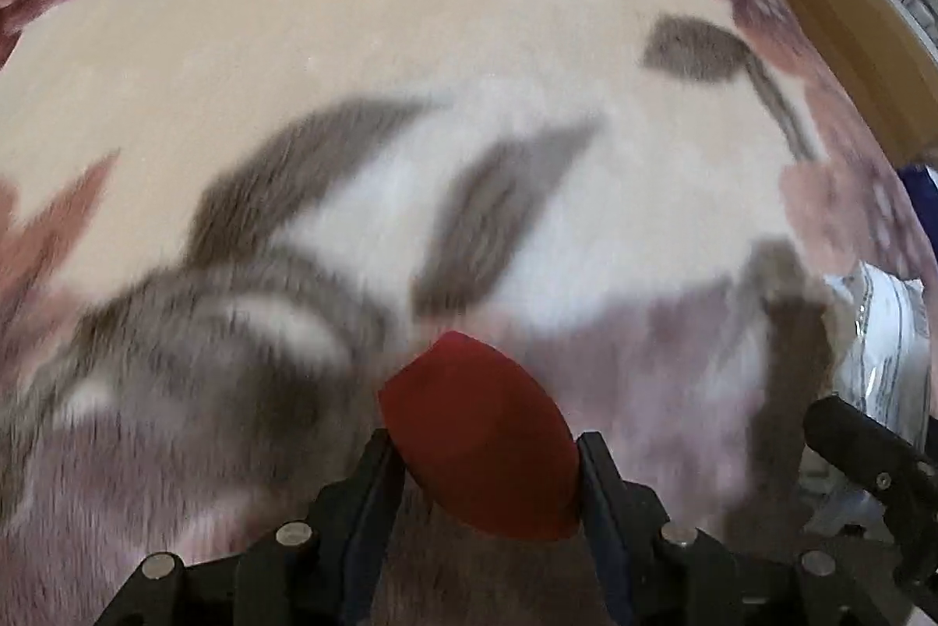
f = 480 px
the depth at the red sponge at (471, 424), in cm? 10.4 centimetres
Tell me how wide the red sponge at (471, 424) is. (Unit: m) 0.035 metres
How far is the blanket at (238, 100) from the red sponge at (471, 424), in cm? 15.0 centimetres
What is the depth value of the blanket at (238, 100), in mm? 151 millimetres
